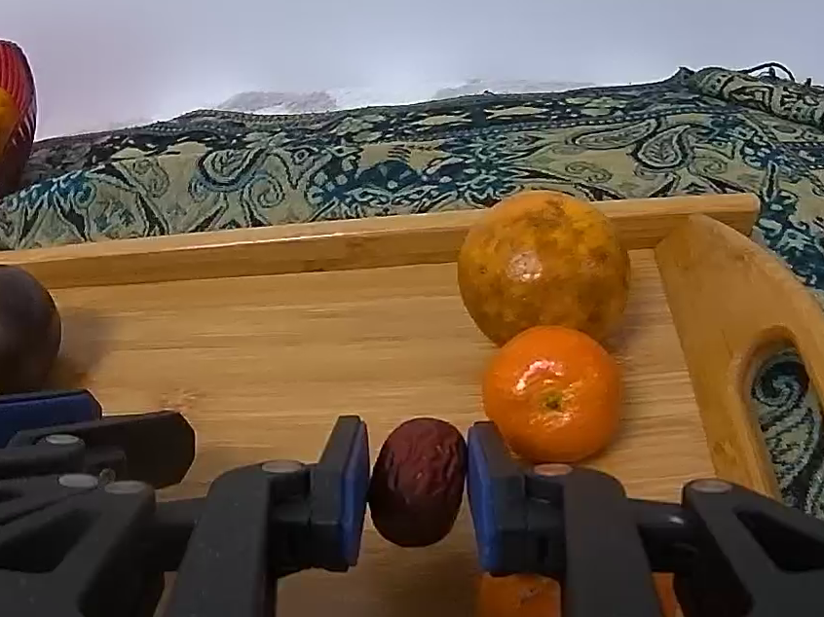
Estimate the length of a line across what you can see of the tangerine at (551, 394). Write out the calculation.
Physical size: about 3.6 cm
Edges: (482, 394), (620, 394)
Size in pixels = 620 - 482 = 138 px
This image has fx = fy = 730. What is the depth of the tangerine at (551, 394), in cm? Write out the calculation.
Depth = focal length * physical size / size in pixels = 730 * 3.6 / 138 = 19.0 cm
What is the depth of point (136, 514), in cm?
8.1
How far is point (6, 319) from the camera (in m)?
0.222
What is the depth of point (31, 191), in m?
0.365
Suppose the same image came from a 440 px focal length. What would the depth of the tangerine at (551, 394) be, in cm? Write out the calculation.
Depth = focal length * physical size / size in pixels = 440 * 3.6 / 138 = 11.5 cm
